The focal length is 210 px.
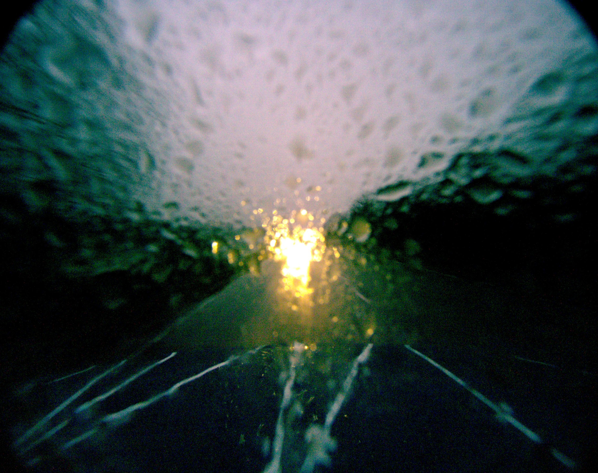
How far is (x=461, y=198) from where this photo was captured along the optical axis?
44.5 ft

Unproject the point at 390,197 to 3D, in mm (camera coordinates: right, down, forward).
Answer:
(10234, -4694, 23884)

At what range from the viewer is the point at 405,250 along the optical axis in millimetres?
17831

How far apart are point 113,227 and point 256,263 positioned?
823 cm

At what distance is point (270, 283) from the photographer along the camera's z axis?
7580mm

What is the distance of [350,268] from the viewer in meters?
10.7

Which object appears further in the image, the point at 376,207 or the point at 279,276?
the point at 376,207

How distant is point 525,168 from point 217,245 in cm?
2200

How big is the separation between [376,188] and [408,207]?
2428cm

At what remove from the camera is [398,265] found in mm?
11176

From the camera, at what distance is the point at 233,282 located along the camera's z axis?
832 cm

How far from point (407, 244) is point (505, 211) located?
27.9ft

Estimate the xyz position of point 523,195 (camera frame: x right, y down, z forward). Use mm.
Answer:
(10421, -2023, 9818)

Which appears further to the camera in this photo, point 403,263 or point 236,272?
point 403,263

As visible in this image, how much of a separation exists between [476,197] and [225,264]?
62.3ft

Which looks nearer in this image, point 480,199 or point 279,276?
point 279,276

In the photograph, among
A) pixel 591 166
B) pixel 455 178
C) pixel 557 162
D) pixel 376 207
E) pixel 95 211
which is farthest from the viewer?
pixel 376 207

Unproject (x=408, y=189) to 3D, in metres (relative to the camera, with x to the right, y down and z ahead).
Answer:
(12.24, -5.58, 23.73)

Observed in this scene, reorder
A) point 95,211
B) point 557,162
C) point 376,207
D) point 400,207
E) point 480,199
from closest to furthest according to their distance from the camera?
point 557,162, point 480,199, point 95,211, point 400,207, point 376,207

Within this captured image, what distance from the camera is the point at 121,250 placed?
10.7m

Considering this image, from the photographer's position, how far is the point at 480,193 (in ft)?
40.3

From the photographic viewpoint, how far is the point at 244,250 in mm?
68869

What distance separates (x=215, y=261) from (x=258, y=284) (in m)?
12.2
